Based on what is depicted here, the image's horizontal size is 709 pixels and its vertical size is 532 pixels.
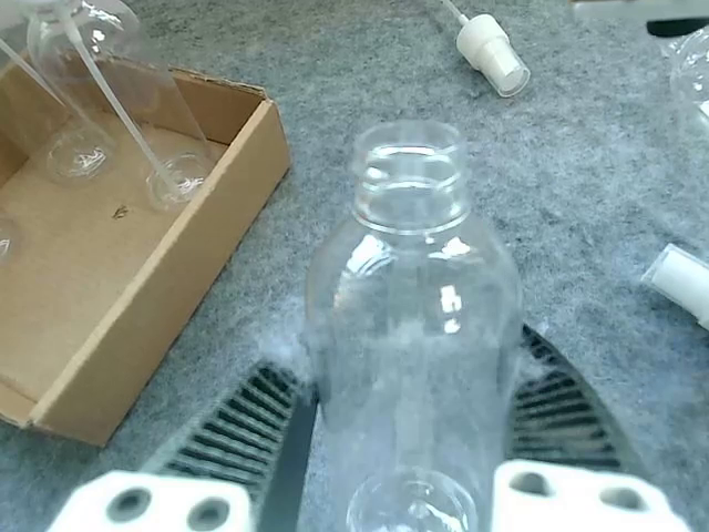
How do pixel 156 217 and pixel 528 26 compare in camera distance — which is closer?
pixel 156 217

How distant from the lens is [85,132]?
0.277 m

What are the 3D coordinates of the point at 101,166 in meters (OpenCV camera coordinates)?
(-0.133, -0.052, 0.264)

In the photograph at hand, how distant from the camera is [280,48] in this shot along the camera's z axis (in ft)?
0.978

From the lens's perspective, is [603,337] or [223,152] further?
[223,152]

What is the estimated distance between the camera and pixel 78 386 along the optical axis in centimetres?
16.4

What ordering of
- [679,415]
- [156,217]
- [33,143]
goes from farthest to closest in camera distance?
[33,143] > [156,217] > [679,415]

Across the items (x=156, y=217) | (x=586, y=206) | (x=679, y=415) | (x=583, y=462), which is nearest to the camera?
(x=583, y=462)

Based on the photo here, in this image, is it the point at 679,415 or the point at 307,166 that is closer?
the point at 679,415

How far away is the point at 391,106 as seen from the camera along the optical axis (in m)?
0.262

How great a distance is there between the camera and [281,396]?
10.5 cm

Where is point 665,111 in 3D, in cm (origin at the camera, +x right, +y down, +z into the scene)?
(14.7, -7.3, 23.7)

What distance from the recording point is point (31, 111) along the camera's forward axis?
0.841 feet

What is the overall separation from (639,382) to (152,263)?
17.8 centimetres

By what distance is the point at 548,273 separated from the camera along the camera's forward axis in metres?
0.203

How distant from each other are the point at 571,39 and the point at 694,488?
0.223 metres

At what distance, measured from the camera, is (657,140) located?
0.751ft

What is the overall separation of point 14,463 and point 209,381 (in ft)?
0.260

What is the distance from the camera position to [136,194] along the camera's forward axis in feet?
0.823

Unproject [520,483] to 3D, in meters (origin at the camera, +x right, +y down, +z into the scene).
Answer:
(0.025, 0.033, 0.076)

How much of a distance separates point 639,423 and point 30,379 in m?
0.233

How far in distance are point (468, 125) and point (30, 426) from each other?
218 millimetres
